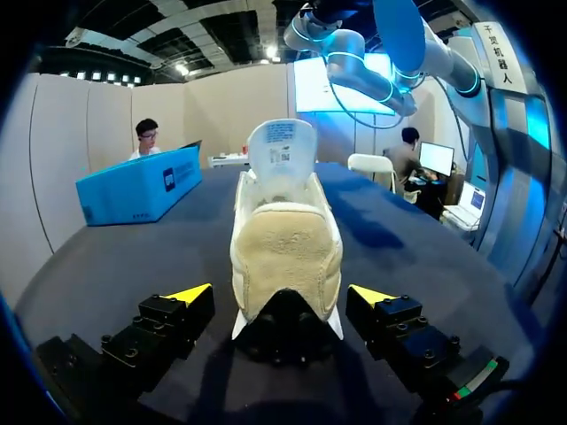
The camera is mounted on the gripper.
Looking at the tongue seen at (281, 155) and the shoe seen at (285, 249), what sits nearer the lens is the shoe.
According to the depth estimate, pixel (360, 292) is 8.9 centimeters from the camera.
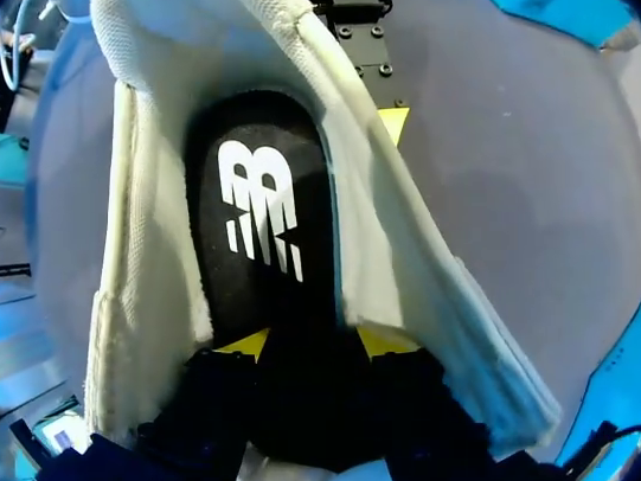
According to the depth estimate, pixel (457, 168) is 12.6 centimeters from the camera.
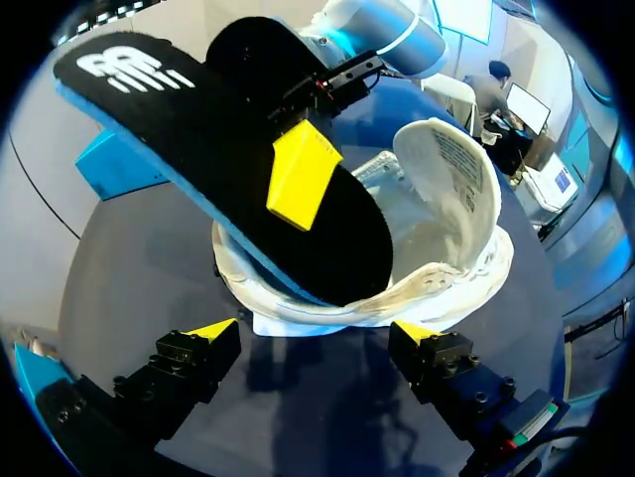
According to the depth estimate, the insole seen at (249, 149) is 7.3 centimeters from the camera.
